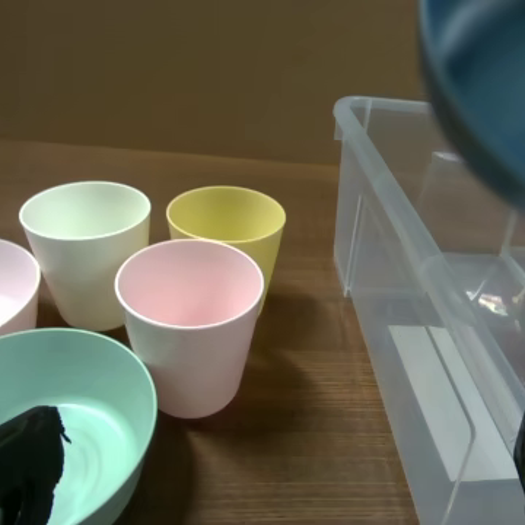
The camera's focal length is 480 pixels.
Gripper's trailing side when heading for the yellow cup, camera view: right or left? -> right
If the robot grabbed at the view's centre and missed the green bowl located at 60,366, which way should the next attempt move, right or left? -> left
